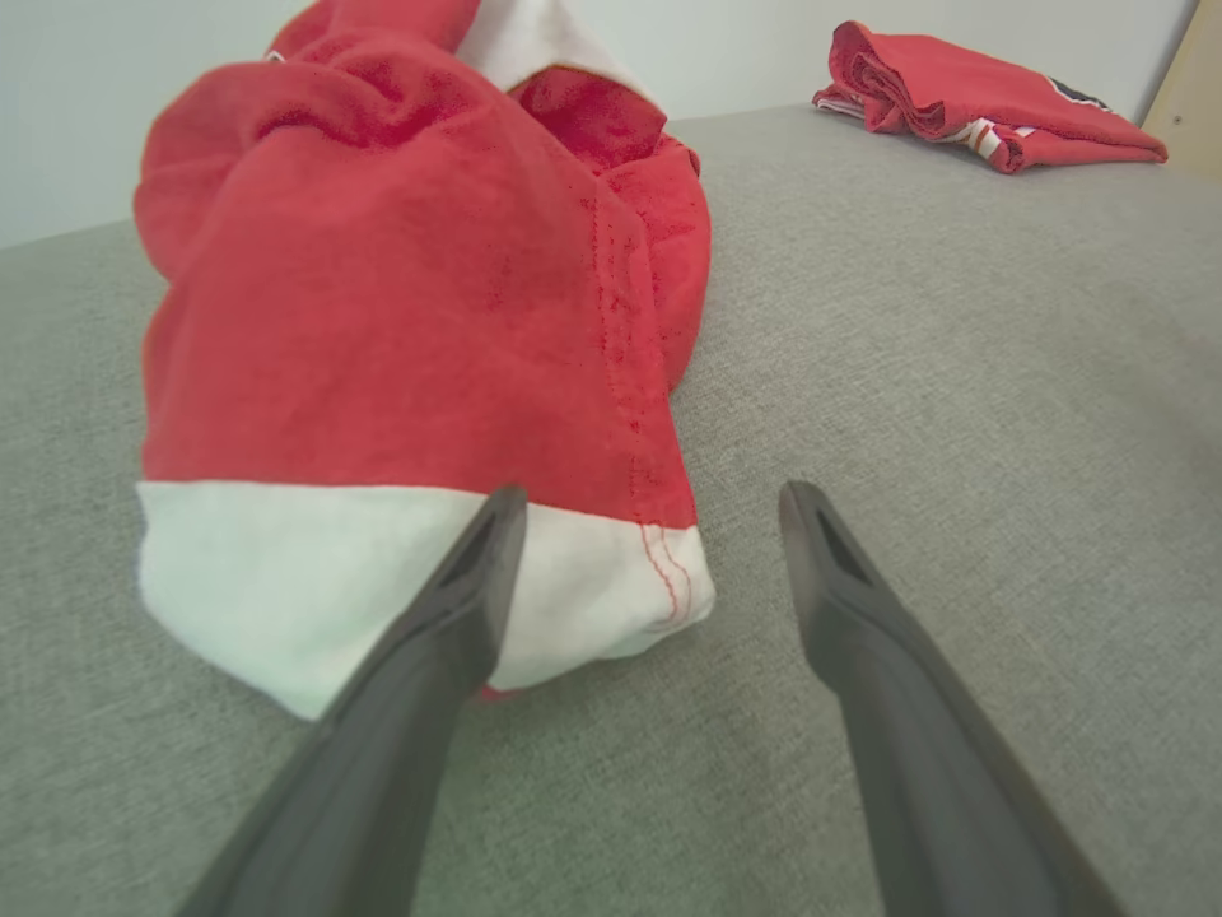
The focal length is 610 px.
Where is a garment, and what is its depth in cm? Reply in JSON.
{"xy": [405, 320], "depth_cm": 11.0}
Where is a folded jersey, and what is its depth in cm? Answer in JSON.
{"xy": [975, 107], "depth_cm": 35.4}
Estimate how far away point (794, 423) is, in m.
0.188
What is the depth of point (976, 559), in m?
0.165
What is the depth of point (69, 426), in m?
0.167
